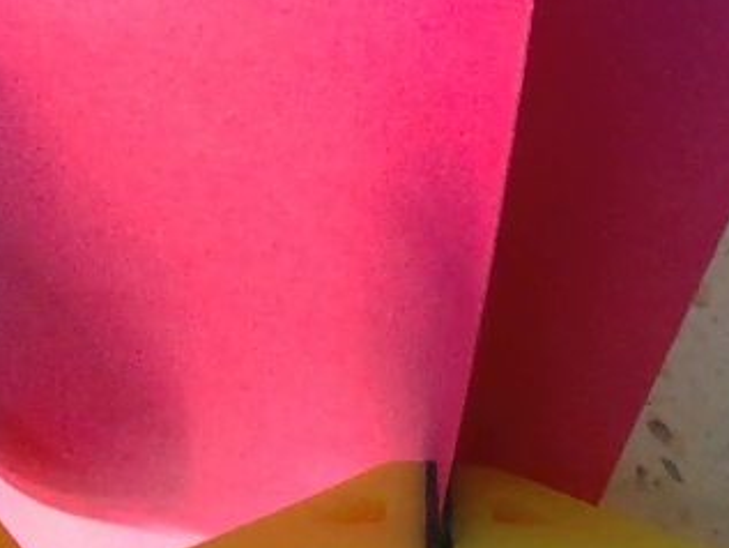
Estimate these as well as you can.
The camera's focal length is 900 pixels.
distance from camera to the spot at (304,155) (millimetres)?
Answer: 94 millimeters
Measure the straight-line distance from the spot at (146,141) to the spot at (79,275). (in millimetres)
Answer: 25 millimeters
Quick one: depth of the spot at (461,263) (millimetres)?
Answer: 87 millimeters
